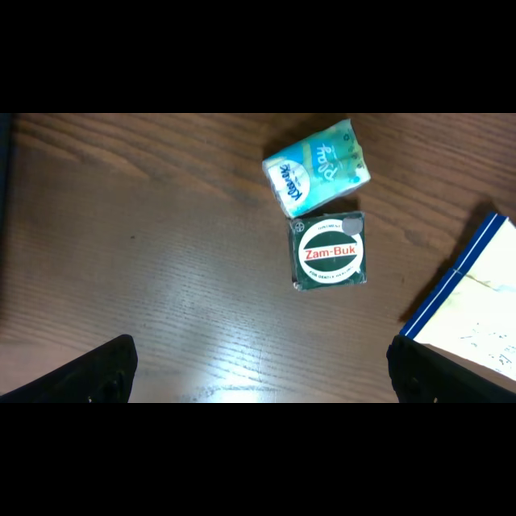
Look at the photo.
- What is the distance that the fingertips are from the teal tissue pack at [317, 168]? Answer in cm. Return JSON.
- {"result_cm": 15.5}
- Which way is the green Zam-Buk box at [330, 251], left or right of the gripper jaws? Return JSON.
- {"result": "right"}
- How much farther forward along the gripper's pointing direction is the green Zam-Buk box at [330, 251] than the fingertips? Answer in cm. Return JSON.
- {"result_cm": 13.3}
